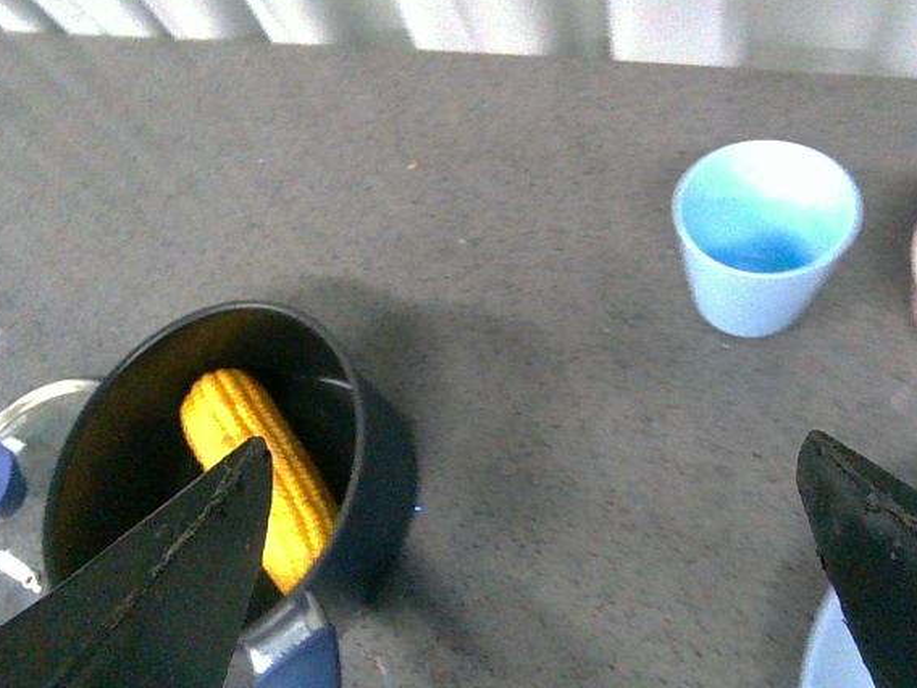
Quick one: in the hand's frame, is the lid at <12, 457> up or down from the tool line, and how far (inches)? down: 7.9
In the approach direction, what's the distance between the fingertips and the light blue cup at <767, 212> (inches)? 9.0
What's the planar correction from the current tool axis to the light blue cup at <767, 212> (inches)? right: 5.4, down: 2.0
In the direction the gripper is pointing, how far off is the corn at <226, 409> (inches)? 8.0
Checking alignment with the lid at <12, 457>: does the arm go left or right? left
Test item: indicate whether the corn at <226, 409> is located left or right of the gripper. left
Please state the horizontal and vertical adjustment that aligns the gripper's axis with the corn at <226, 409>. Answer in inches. left: 5.9, down: 6.2
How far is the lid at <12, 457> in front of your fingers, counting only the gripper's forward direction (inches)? 8.2
